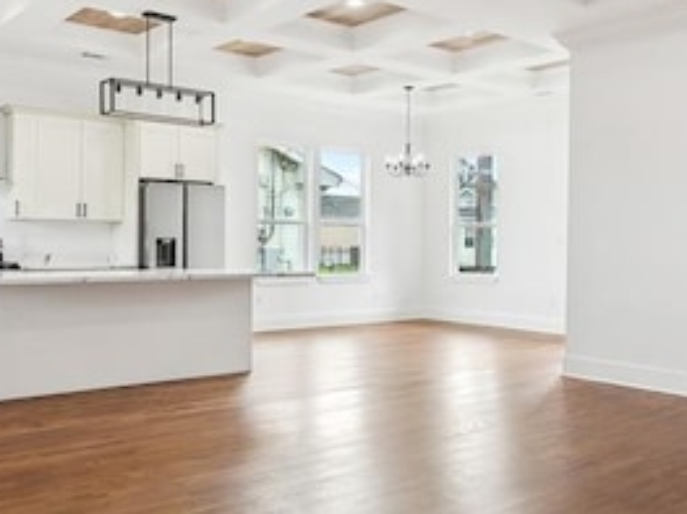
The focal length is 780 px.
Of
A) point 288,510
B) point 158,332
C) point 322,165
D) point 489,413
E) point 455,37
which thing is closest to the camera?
point 288,510

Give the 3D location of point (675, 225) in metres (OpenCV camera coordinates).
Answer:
(2.59, -0.25, 6.14)

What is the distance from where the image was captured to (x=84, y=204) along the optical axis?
26.4ft

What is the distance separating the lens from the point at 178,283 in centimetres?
637

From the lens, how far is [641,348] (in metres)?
6.34

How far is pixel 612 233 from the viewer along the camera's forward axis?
656 cm

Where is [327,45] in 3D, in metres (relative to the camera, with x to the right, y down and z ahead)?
(-0.15, -2.02, 7.37)

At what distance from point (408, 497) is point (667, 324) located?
3452mm

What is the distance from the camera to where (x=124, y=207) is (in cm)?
831

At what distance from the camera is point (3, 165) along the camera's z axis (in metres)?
7.77

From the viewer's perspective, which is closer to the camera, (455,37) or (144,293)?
(144,293)

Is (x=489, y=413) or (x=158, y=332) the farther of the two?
(x=158, y=332)

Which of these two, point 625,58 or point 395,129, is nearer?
point 625,58

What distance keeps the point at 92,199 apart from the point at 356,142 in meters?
4.11

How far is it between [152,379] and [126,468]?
2285 millimetres

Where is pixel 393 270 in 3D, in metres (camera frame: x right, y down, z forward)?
(0.71, 0.18, 11.30)

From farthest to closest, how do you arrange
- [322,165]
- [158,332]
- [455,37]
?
[322,165] → [455,37] → [158,332]

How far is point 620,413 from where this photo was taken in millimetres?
5363

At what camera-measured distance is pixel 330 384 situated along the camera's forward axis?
631 cm

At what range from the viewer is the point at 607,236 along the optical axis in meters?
6.59

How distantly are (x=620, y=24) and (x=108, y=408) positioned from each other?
194 inches

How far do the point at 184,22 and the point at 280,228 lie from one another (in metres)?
4.08

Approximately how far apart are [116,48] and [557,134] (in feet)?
18.1
